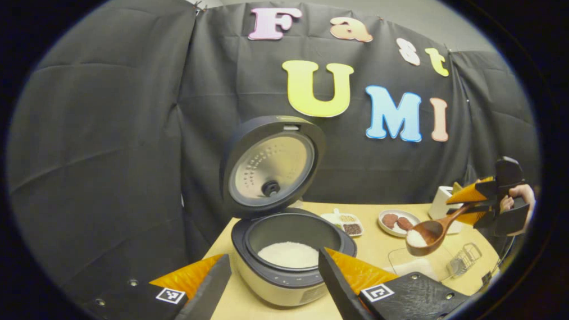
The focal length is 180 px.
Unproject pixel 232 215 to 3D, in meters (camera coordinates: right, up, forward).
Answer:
(-0.123, -0.152, 0.398)

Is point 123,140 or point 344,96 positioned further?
point 344,96

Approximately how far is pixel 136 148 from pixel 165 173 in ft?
0.680

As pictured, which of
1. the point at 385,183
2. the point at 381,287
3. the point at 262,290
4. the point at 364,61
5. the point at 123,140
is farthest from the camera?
the point at 385,183

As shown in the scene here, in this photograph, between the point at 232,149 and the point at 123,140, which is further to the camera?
the point at 123,140

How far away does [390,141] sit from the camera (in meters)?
0.864

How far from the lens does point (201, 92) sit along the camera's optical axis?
30.89 inches

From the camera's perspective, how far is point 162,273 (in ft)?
1.837

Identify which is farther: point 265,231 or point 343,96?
point 343,96

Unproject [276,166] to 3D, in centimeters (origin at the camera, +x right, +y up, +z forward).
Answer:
(-1.8, -1.7, 41.9)

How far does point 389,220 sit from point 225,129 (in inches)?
36.30

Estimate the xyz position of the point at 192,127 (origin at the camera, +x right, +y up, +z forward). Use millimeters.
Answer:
(-469, 198, 826)

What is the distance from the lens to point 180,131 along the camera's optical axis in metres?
0.803

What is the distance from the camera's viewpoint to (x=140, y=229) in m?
0.525

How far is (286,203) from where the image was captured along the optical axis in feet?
1.607

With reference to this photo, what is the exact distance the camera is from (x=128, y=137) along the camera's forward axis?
0.512m

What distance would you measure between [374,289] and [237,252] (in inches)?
13.16

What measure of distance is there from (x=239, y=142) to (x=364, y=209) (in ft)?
2.518

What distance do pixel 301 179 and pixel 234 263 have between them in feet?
1.139

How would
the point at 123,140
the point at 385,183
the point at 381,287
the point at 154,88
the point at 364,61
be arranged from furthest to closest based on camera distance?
the point at 385,183 > the point at 364,61 > the point at 154,88 > the point at 123,140 > the point at 381,287

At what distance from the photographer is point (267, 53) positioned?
80.0 cm

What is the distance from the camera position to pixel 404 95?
800mm

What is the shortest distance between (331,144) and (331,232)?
57.9cm
